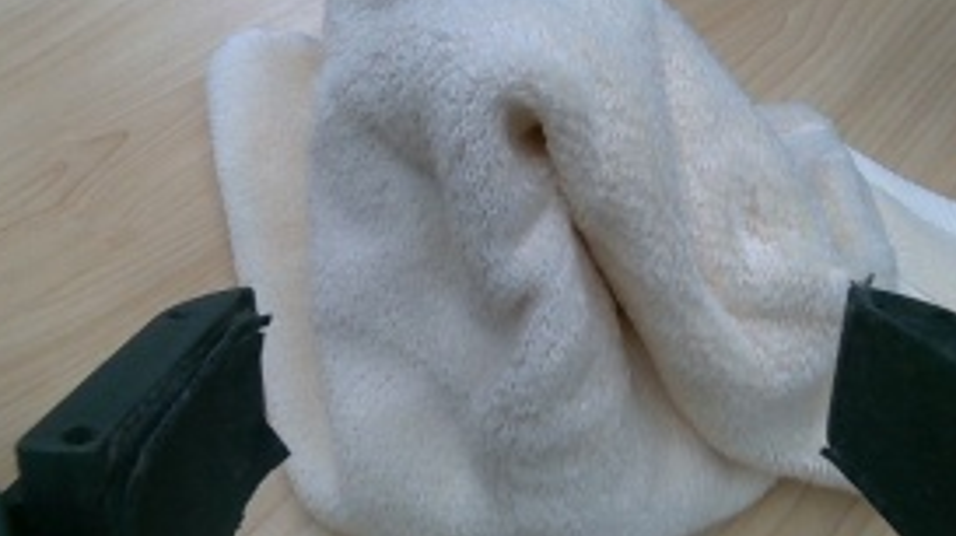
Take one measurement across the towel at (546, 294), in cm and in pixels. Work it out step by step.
True size ≈ 25.9 cm
Edge pixels: (210, 81), (843, 482)
Size in pixels = sqrt((843 - 210)^2 + (482 - 81)^2) = 749 px
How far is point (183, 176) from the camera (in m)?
0.29
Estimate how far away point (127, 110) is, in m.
0.31
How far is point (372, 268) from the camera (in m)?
0.19
